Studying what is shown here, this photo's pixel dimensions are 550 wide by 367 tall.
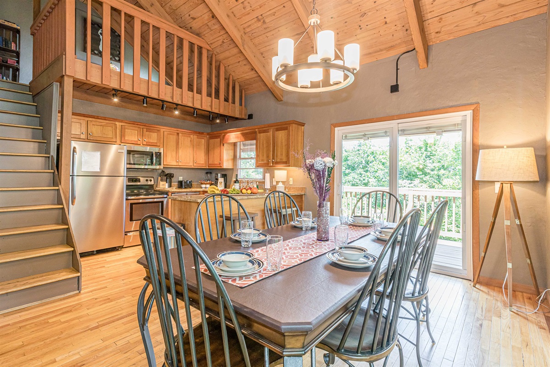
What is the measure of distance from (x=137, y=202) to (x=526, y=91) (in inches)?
209

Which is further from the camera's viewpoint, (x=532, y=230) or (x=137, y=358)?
(x=532, y=230)

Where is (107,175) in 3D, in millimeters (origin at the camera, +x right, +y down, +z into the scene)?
(-2523, -114, 3988)

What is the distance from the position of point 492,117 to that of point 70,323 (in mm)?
4552

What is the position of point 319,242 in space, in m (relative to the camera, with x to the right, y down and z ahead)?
(0.30, 0.40, 1.78)

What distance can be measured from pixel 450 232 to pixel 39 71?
6.21 m

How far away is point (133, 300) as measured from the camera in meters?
2.53

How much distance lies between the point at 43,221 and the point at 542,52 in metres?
5.51

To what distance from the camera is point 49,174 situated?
3.11 m

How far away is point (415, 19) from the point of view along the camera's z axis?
9.77 ft

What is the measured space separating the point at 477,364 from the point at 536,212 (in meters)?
1.93

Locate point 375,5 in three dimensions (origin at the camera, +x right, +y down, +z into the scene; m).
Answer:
(1.23, -2.19, 3.26)

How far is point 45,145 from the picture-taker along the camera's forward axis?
3.36 meters

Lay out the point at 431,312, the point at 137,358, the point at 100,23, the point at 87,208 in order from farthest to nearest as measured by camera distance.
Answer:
the point at 100,23 → the point at 87,208 → the point at 431,312 → the point at 137,358

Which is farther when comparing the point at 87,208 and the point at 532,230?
the point at 87,208

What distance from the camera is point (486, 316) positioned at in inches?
90.2

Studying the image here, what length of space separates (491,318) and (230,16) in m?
4.86

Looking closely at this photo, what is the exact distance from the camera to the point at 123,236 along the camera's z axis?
165 inches

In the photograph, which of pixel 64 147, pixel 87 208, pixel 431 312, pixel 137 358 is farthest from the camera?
pixel 87 208

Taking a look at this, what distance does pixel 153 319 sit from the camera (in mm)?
2189

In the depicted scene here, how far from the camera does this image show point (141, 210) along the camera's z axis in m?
4.39

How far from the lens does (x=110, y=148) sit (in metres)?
4.02
